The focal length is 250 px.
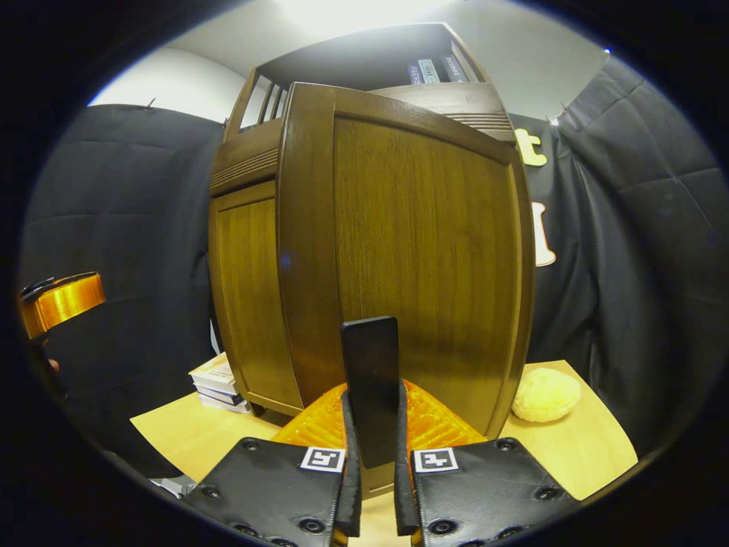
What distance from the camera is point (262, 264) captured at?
39.0cm

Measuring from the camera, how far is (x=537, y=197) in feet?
2.818

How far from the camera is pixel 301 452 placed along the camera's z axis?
60 millimetres

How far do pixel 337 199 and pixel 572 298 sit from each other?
1163 millimetres

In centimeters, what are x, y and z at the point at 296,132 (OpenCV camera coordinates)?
(-5.1, -11.5, 14.4)

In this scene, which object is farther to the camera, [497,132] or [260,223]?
[260,223]

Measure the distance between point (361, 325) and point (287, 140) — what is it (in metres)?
0.149

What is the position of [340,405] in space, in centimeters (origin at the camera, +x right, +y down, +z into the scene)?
(-1.3, 7.4, 10.5)

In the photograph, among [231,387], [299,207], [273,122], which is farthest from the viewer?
[231,387]

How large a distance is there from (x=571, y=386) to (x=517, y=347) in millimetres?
337

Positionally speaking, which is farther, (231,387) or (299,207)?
(231,387)

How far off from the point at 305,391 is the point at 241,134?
21.29 inches

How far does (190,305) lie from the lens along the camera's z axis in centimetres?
101.5

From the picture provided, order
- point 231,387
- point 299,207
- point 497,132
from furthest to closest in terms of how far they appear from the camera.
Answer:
point 231,387, point 497,132, point 299,207

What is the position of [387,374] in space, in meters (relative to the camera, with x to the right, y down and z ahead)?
(0.012, 0.061, 0.120)

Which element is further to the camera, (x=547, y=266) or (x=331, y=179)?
(x=547, y=266)

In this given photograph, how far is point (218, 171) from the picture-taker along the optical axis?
1.345ft

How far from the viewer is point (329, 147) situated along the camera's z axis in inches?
6.01

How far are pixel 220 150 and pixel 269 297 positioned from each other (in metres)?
0.395

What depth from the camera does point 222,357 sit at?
26.04 inches

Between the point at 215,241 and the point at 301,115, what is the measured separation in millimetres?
384

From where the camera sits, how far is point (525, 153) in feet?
2.874

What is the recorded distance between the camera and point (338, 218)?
16.3 cm
